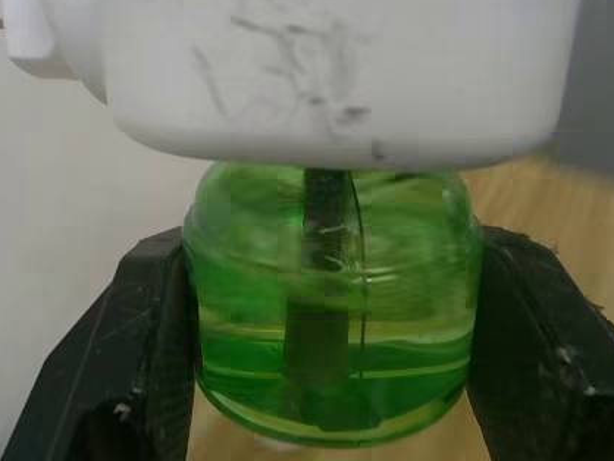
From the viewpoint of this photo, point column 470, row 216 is 79mm away.
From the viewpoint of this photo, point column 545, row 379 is 67mm away.
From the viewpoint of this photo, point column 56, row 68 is 70mm away.
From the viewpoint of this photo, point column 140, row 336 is 66mm away.
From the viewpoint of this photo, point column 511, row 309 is 74mm away.
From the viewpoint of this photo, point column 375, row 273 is 73mm away.
